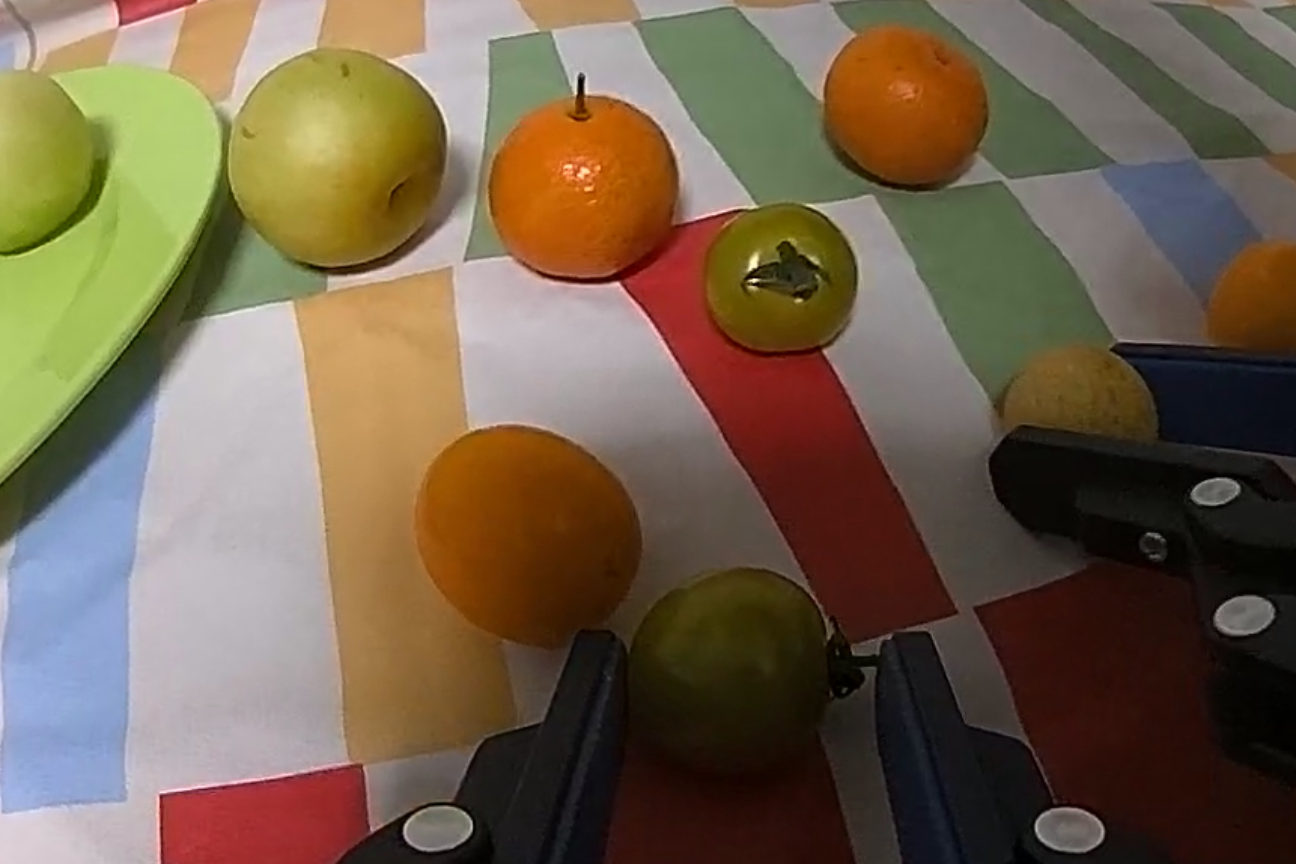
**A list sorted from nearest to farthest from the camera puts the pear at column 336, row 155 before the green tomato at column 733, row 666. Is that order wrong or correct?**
wrong

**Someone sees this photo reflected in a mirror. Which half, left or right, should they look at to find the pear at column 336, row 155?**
right

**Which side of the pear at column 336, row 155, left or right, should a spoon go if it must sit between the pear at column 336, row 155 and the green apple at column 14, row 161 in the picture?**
left

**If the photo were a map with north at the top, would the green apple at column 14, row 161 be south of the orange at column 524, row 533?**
no

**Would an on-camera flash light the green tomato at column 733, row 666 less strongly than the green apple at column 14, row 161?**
no

